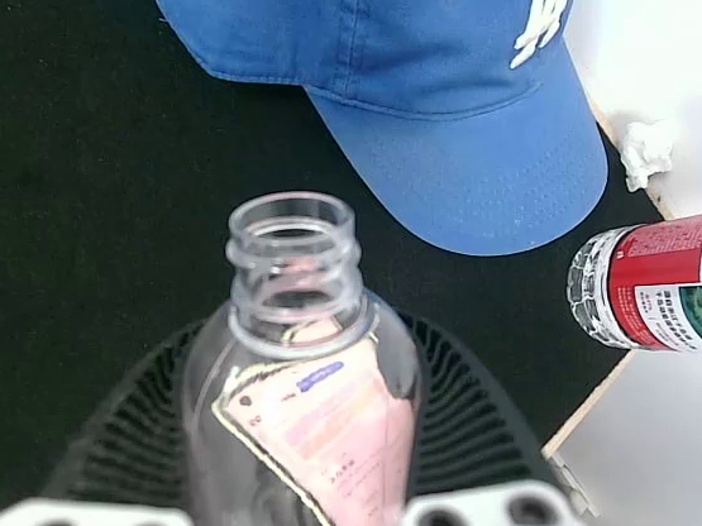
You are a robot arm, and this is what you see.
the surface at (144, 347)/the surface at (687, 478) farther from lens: surface at (687, 478)
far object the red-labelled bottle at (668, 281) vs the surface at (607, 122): surface at (607, 122)
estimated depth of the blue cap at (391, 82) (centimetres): 22
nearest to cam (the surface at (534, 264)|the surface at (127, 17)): surface at (127, 17)
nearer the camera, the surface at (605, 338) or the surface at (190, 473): surface at (190, 473)
